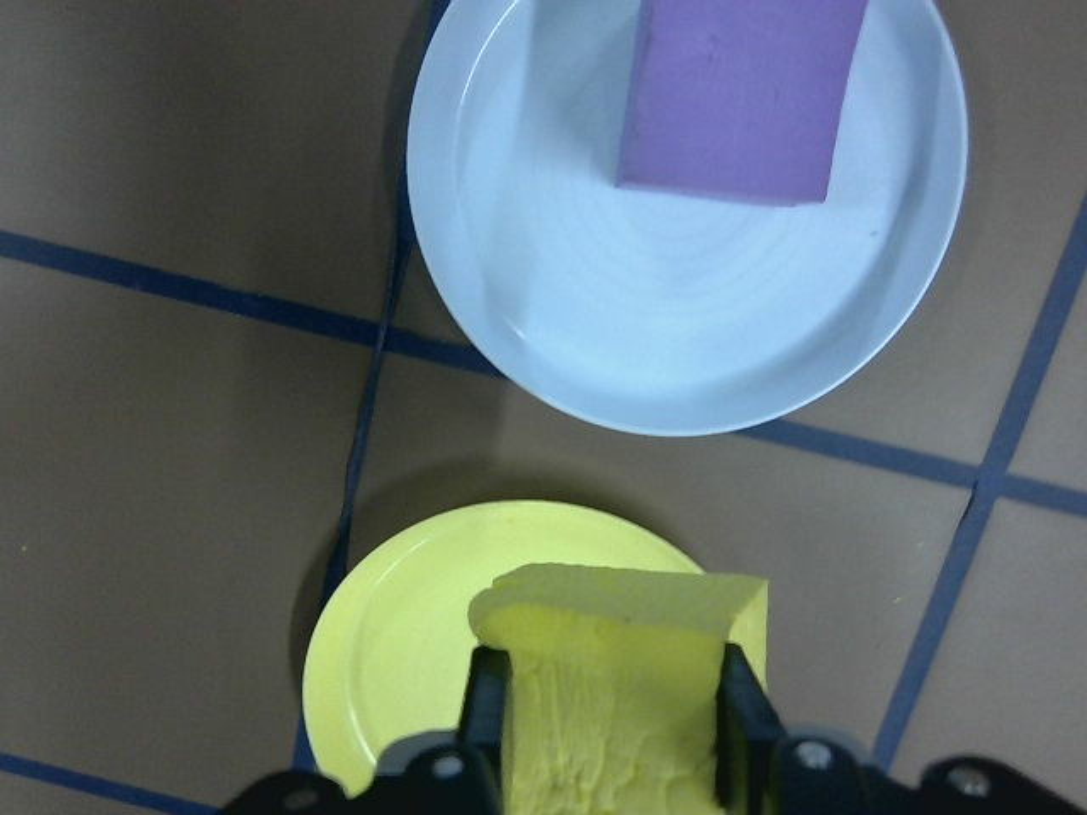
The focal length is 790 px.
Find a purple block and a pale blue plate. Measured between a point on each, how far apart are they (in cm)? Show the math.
Purple block: pixel (737, 84), depth ≈ 21.8 cm
Pale blue plate: pixel (680, 323), depth ≈ 29.4 cm
Gap across the image ≈ 5.9 cm
Depth gap = 29.4 - 21.8 = 7.6 cm
Distance = √(gap across the image² + depth gap²) = √(5.9² + 7.6²) = 9.6 cm
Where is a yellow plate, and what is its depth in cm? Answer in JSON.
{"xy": [384, 654], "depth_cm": 33.2}
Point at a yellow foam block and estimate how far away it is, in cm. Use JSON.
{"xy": [619, 654], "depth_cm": 14.6}
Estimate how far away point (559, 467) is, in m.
0.314
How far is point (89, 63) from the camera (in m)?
0.288
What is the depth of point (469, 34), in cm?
27.0
